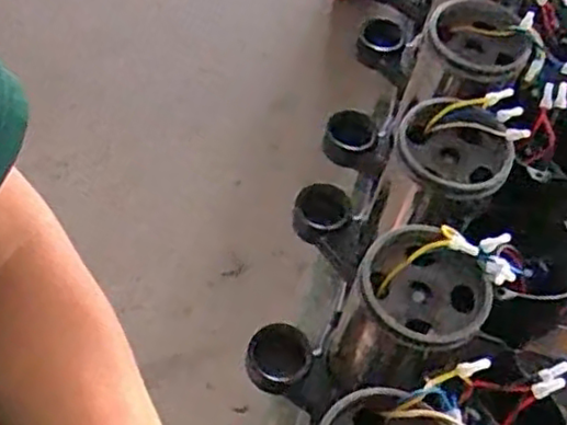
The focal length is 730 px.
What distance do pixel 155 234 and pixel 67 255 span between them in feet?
4.267

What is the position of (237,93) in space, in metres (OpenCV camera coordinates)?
(-0.125, -0.323, 1.986)

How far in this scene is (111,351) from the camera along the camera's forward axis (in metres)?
0.373

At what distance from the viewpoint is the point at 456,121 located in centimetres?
59.4

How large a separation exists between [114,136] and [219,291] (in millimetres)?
595

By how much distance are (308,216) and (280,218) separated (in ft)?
3.312

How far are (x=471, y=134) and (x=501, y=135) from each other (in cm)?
2.4

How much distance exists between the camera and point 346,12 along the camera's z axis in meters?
1.921

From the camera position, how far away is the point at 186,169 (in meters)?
1.831

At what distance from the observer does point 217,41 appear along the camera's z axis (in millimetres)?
2128

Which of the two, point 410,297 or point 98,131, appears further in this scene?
point 98,131

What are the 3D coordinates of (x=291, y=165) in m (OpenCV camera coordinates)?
(0.019, -0.115, 1.802)

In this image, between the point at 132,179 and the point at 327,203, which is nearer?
the point at 327,203

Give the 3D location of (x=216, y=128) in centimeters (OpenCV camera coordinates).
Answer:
(-17.7, -22.2, 193.1)

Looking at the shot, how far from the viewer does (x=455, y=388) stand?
51.6cm

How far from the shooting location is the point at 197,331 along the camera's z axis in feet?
5.111

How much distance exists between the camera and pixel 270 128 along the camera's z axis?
187.2 centimetres

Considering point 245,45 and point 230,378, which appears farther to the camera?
point 245,45

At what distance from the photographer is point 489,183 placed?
56.3cm

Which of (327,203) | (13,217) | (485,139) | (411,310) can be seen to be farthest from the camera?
(327,203)

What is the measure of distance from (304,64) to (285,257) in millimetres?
575

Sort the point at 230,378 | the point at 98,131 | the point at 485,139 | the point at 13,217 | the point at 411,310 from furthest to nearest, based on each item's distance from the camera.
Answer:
the point at 98,131 → the point at 230,378 → the point at 485,139 → the point at 411,310 → the point at 13,217

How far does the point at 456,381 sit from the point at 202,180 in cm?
134.2
